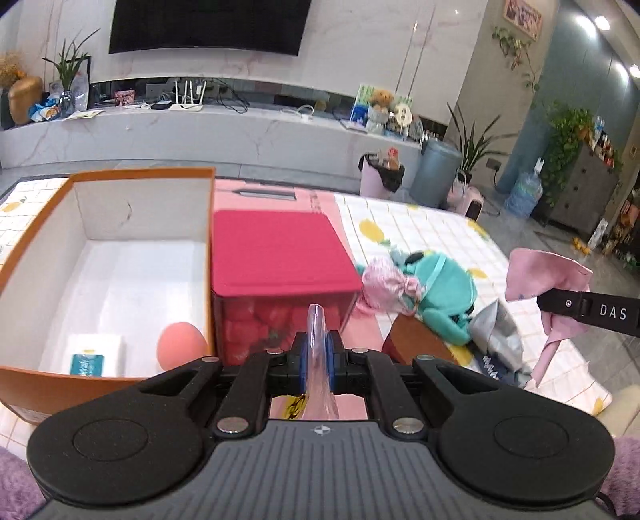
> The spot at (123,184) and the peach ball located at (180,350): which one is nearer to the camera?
The peach ball located at (180,350).
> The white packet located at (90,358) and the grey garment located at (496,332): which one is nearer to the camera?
The white packet.
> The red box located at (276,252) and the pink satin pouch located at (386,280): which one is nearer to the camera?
The red box.
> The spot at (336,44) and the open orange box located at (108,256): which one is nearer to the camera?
The open orange box located at (108,256).
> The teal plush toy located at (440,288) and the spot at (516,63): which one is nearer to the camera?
The teal plush toy located at (440,288).
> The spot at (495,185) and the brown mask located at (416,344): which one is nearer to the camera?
The brown mask located at (416,344).
